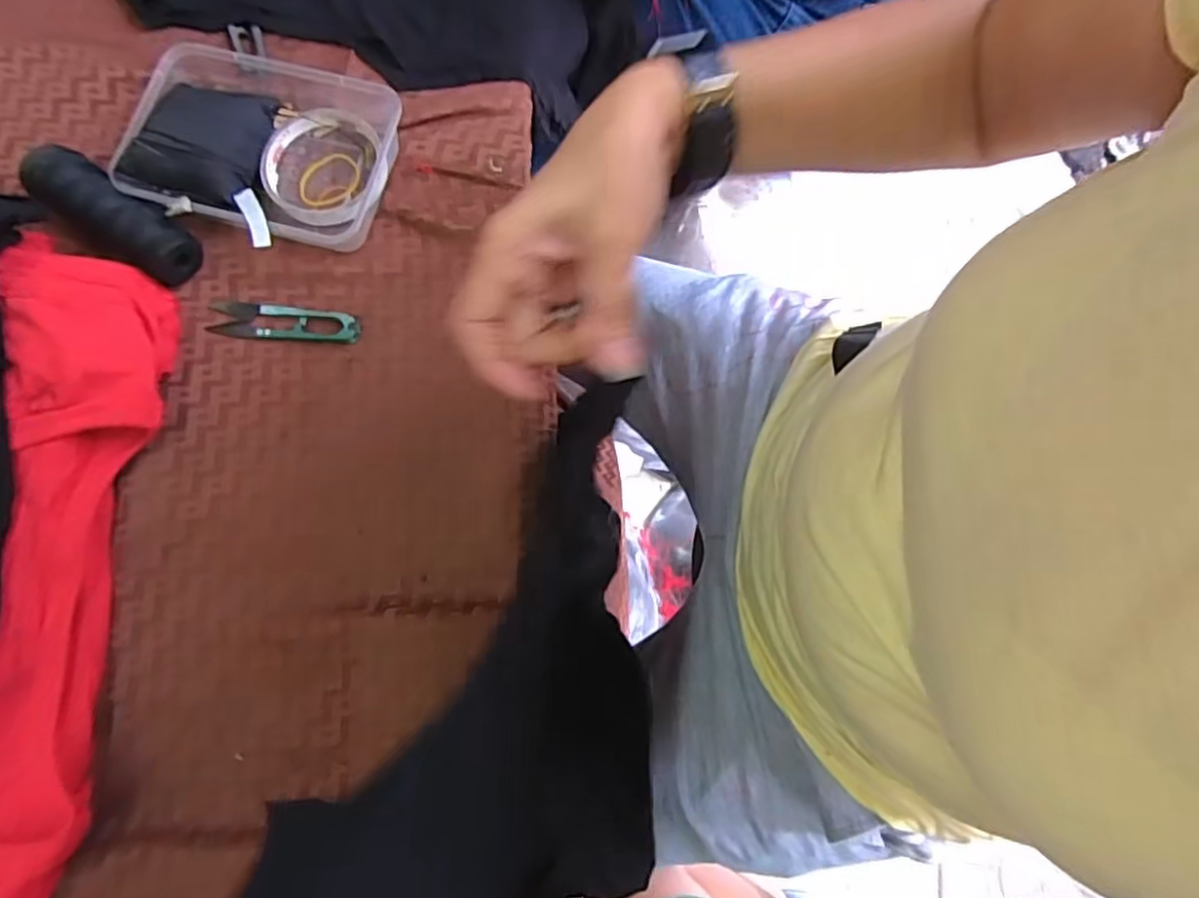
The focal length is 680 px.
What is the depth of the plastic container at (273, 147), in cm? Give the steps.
Opposite edges: (131, 118), (389, 178)
True size ~ 18.3 cm
Size in pixels = sqrt((389 - 131)**2 + (178 - 118)**2) = 265 px
Distance = focal length * true size / size in pixels = 680 * 18.3 / 265 = 47.0 cm
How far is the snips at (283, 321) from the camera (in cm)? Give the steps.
Opposite edges: (207, 325), (360, 337)
True size ~ 10.5 cm
Size in pixels = sqrt((360 - 207)**2 + (337 - 325)**2) = 153 px
Distance = focal length * true size / size in pixels = 680 * 10.5 / 153 = 46.7 cm
